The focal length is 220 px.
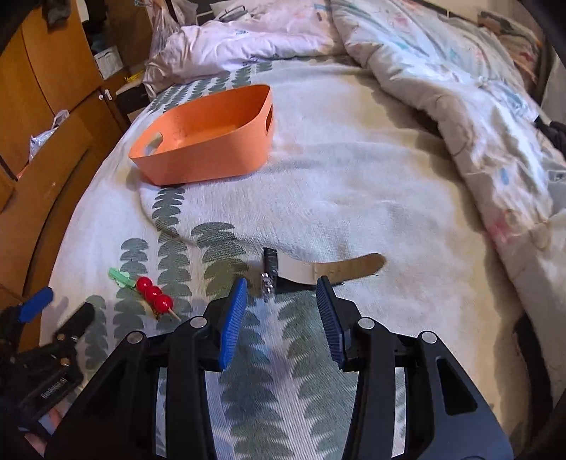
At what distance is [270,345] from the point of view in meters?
0.15

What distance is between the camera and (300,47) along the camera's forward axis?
50.2 cm

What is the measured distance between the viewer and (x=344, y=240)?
7.42 inches

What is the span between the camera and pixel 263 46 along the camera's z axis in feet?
1.58

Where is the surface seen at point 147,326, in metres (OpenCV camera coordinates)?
(-0.132, 0.100, 0.173)

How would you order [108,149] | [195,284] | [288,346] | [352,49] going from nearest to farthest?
[288,346] → [195,284] → [352,49] → [108,149]

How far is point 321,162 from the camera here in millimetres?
248

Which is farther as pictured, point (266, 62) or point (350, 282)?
point (266, 62)

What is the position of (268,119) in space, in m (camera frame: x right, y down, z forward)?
(-0.014, -0.131, 0.244)

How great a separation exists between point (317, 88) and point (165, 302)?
46.5cm

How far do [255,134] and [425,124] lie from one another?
0.965 feet

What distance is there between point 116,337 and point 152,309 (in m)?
0.06

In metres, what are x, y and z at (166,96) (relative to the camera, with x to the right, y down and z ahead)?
(-0.352, -0.404, 0.526)

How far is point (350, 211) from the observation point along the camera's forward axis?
20.3 cm

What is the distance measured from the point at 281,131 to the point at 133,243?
25.6cm

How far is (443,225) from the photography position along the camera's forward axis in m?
0.18

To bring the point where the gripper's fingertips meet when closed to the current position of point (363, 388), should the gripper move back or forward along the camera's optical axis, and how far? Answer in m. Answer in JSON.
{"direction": "back", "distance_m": 0.082}

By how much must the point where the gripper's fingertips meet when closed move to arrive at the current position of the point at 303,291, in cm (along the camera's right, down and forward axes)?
(1.8, 1.5, 4.2)

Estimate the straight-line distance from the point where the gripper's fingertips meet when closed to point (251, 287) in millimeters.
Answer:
59

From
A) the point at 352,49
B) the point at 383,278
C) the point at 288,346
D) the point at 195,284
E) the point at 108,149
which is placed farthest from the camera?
the point at 108,149

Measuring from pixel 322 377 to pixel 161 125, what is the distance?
391 mm

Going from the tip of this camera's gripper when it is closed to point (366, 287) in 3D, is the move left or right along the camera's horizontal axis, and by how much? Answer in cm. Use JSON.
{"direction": "right", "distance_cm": 7.2}

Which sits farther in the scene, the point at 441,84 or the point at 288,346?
the point at 441,84

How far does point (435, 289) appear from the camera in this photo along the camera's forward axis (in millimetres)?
153

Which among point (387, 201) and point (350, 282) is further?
point (387, 201)

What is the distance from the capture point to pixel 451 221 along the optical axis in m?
0.18

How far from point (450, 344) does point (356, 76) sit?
0.57 metres
